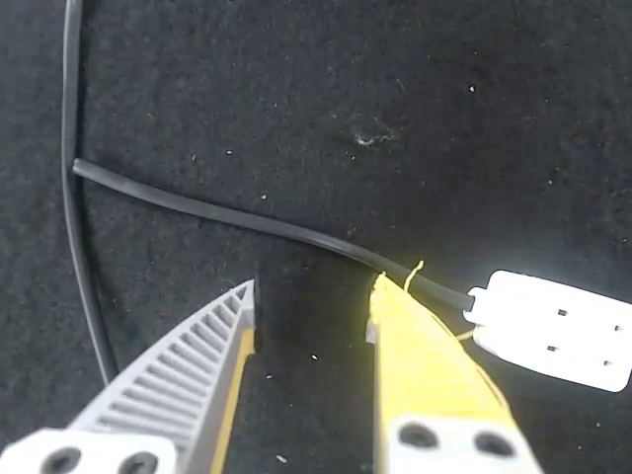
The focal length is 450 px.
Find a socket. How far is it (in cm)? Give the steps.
Position in the image: (552, 331)
Opposite edges: (539, 372), (562, 284)
Apparent span = √((562 − 539)² + (372 − 284)²) = 91 px
Physical span ≈ 2.9 cm
Distance from the camera = focal length × physical span / apparent span = 450 × 2.9 / 91 = 14.3 cm
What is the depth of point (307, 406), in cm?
14.8
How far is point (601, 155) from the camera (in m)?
0.164
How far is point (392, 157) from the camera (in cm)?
15.3
